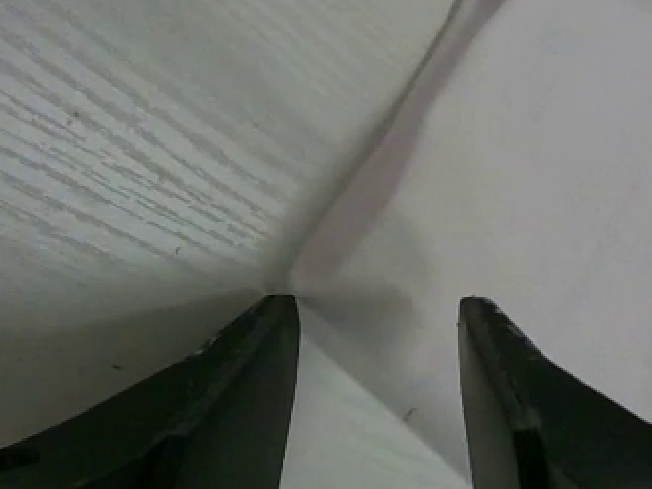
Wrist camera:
Subtracting the depth of pixel <372, 227> from that of pixel <509, 199> gives 2.7 cm.
From the viewpoint of this photo, pixel <223, 140> is 14.4 cm away.
The depth gap between pixel <200, 114> and the farther pixel <568, 199> is 7.0 cm.
The distance from pixel <200, 114> to pixel <509, 199> is 8.8 cm.
Comparing how far pixel <144, 110> and pixel <358, 33> are from the camera, the nearer is pixel <144, 110>.
The distance from pixel <144, 110> to pixel <223, 140> is 1.6 cm.
